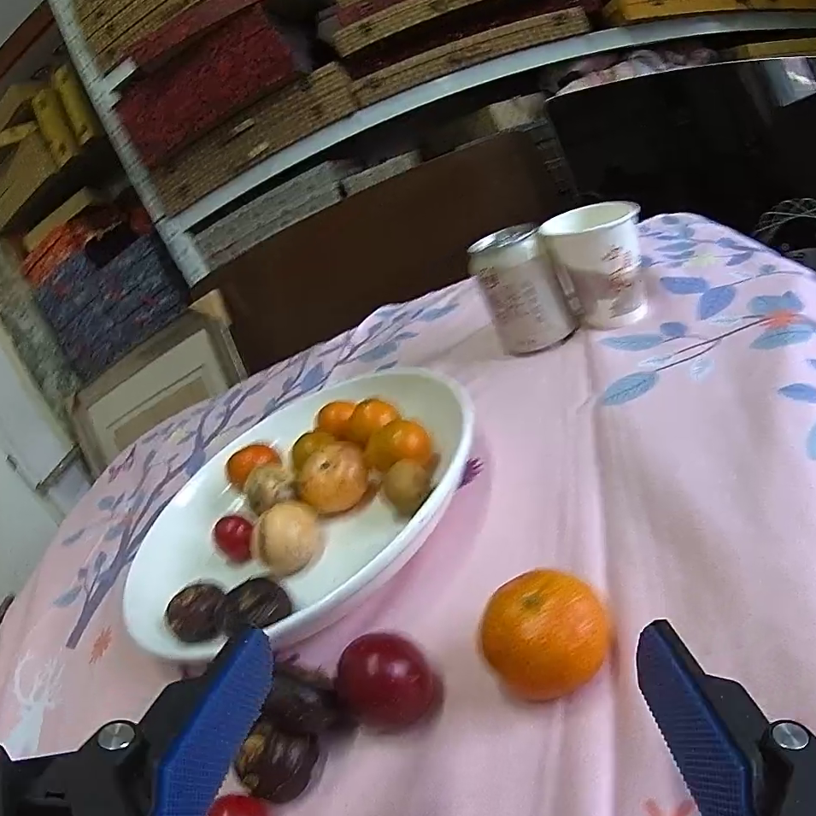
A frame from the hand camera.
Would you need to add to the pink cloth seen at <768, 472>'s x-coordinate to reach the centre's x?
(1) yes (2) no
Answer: 2
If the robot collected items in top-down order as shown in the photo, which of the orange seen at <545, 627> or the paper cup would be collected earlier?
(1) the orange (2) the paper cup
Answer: 2
